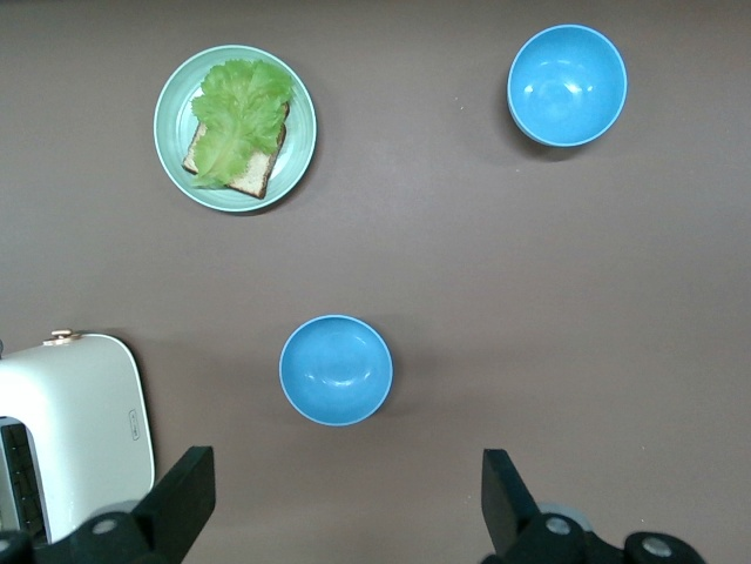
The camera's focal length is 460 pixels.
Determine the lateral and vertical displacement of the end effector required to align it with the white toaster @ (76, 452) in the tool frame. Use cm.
left by 29.9 cm, then down by 13.3 cm
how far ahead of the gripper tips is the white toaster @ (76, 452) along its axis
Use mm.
roughly 285 mm
